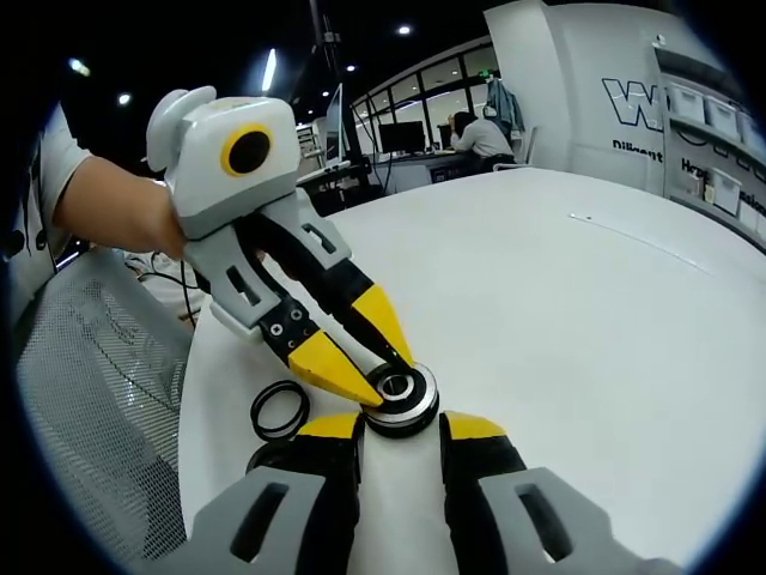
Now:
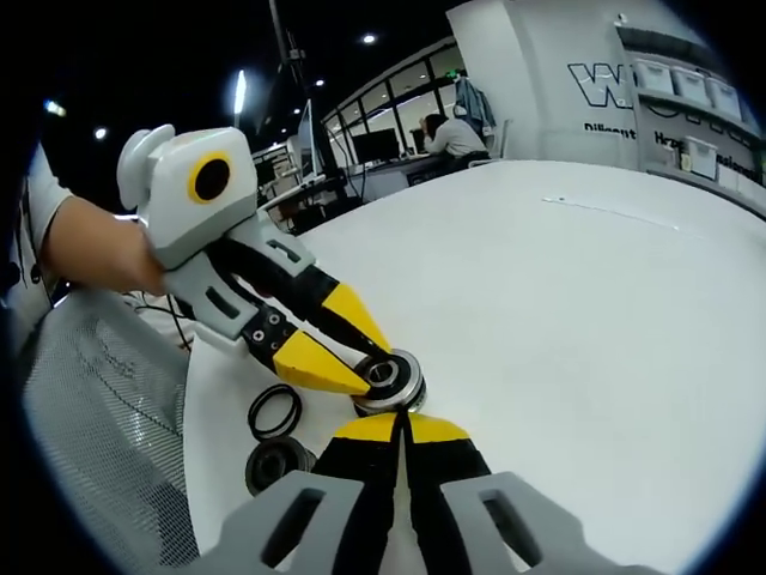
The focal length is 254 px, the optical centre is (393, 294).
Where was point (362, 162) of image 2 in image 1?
[386, 151]
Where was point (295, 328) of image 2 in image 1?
[316, 328]
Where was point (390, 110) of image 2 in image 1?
[419, 103]
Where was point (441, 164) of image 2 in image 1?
[465, 163]
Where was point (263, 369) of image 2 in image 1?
[275, 358]
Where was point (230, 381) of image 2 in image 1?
[236, 362]
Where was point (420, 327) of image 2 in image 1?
[442, 335]
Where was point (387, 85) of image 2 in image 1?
[418, 78]
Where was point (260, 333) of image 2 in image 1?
[278, 327]
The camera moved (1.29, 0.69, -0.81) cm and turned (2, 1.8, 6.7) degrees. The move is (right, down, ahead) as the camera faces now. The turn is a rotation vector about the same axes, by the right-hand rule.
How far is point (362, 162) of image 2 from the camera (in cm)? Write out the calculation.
In image 1: (386, 151)
Lens distortion: too large to triangulate
Depth by eye ≈ 228.2 cm
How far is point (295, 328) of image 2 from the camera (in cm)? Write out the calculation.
In image 1: (316, 328)
Lens distortion: small
With the camera's turn undone = (316, 328) rotated by (-2, -1.8, -6.7) degrees = (312, 347)
Shift in y = 347 − 328 = 19 px
Pixels from centre = 347 − 294 = 53 px
Depth = (focal length × move down − pixels from centre × move ahead) ÷ shift = (254 × 0.69 − 53 × (-0.81)) ÷ 19 = (175.26 − (-42.93)) ÷ 19 = 218.19 ÷ 19 = 11.5 cm
